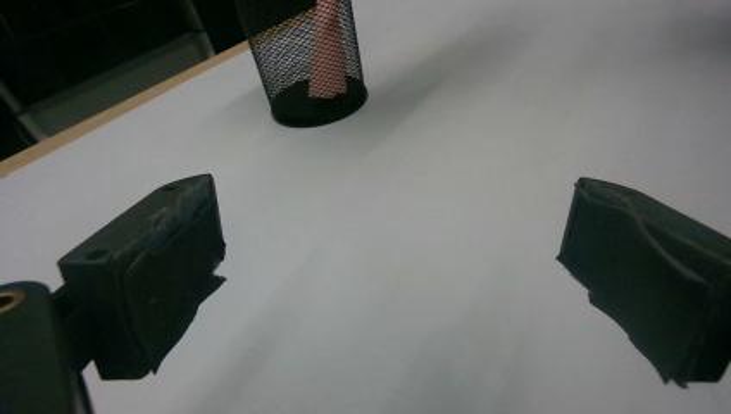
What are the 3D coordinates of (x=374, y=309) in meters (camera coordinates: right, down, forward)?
(0.004, 0.044, 0.162)

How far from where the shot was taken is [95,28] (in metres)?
1.446

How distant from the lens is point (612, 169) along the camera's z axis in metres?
0.204

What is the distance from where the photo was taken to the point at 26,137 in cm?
129.5

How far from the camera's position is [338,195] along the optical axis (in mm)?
225

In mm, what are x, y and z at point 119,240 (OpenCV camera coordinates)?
(-44, 6, 66)

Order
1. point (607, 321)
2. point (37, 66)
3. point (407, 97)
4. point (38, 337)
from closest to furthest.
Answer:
point (38, 337) < point (607, 321) < point (407, 97) < point (37, 66)

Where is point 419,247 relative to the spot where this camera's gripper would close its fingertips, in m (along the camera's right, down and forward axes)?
(0.017, 0.018, 0.073)

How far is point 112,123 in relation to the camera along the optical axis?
0.365 metres

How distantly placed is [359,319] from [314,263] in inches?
1.64

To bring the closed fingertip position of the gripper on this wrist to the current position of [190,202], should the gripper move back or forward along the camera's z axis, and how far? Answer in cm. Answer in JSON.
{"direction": "back", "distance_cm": 2.8}

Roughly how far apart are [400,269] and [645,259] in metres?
0.118

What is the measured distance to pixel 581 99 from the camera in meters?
0.266

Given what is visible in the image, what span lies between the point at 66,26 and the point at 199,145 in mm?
1586

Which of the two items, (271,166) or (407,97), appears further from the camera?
(407,97)

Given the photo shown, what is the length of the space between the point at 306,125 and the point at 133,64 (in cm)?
162.3

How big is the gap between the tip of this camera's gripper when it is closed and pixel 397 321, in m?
0.064

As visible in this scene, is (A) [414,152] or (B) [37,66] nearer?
(A) [414,152]

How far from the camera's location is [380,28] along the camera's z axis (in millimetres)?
452

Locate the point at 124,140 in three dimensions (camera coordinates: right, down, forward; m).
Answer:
(-0.215, -0.060, 0.332)

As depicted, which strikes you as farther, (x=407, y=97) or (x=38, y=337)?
(x=407, y=97)

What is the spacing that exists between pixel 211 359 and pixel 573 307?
0.490 feet

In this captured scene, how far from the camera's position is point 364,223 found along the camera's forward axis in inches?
8.02

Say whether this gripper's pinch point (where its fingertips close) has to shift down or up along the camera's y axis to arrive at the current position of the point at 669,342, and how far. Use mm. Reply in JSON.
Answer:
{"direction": "down", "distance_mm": 21}

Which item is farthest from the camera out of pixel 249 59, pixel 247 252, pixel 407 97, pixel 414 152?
pixel 249 59

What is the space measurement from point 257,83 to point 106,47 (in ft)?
5.014

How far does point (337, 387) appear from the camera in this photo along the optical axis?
0.456 feet
